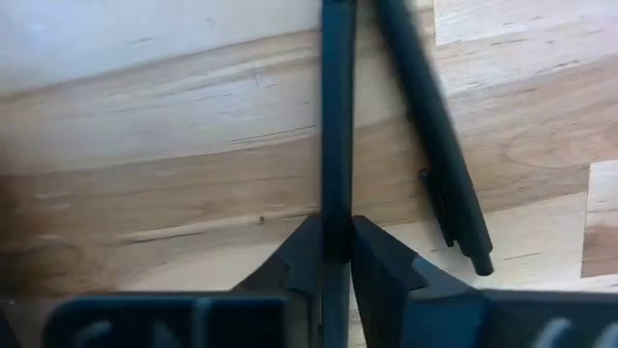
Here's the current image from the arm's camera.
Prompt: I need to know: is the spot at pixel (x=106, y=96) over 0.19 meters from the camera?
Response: No.

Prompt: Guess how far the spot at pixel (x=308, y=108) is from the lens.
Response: Around 0.095 meters.

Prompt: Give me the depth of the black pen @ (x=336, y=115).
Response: The black pen @ (x=336, y=115) sits about 0.093 meters away.

